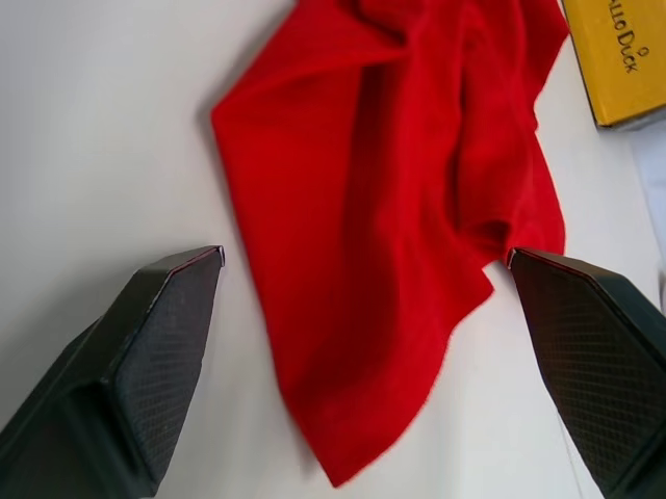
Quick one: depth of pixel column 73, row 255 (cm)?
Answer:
7.7 centimetres.
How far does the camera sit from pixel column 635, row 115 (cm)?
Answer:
39.6 centimetres.
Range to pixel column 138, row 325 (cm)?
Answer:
6.1 centimetres.
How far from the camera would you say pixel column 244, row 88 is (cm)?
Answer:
10.3 centimetres.
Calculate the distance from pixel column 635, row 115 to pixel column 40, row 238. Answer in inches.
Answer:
19.4 inches.
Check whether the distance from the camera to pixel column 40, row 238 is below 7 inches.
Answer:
Yes.
